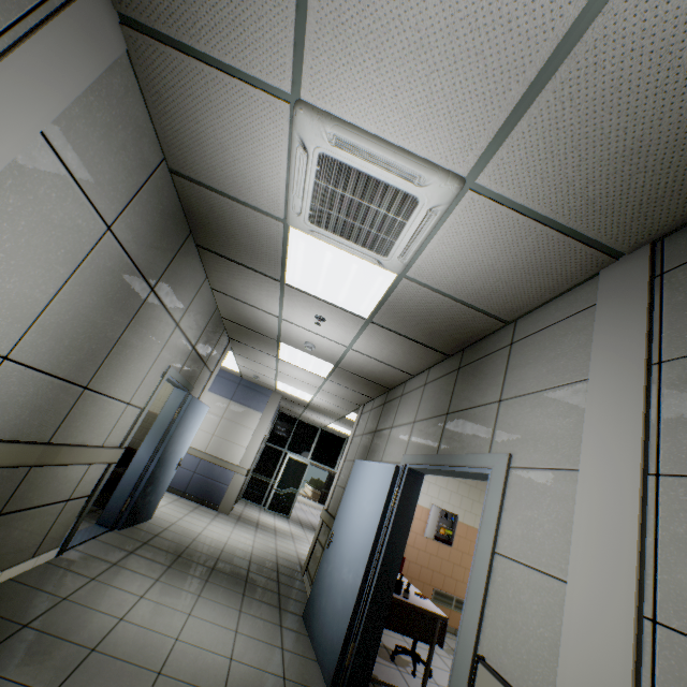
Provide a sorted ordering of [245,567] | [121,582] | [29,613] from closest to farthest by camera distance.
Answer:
[29,613], [121,582], [245,567]

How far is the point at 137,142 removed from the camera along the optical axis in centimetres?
226

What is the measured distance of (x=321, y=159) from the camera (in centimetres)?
198

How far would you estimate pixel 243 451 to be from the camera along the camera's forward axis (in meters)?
9.15

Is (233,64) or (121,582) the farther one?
(121,582)

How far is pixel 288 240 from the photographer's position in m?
2.95

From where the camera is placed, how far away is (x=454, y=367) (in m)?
3.59

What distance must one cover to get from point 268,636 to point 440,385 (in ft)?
10.6

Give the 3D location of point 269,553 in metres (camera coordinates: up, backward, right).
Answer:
(-4.12, -6.74, -1.44)

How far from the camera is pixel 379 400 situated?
20.2 feet

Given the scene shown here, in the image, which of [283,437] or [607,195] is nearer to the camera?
[607,195]

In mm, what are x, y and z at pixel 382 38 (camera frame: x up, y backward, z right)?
(1250, -1406, 160)

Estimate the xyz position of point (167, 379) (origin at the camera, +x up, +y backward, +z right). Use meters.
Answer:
(-0.49, -4.65, -2.38)

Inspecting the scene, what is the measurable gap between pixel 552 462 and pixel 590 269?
116 centimetres

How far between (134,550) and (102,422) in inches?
86.9

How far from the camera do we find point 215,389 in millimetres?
9500

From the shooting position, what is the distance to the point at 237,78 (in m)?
1.80

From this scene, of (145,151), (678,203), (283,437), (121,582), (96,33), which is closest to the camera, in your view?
(678,203)

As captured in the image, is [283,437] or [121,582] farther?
[283,437]

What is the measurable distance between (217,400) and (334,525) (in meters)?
5.85

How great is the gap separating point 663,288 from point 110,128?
3068 mm

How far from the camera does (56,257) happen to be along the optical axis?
202 cm

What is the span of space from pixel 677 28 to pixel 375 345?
11.1ft
